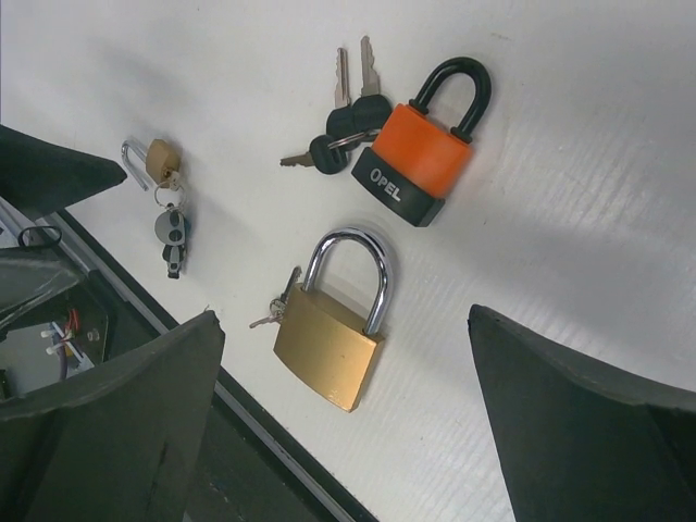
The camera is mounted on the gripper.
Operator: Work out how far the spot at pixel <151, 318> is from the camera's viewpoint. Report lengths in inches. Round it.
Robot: 16
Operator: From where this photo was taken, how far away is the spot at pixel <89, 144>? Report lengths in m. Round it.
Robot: 0.41
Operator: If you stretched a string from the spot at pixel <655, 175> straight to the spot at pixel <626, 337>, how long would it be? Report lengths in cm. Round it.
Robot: 6
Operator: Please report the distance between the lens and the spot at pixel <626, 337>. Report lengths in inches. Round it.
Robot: 7
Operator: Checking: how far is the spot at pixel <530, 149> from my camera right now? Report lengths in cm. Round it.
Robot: 18
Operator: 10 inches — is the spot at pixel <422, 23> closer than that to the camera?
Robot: yes
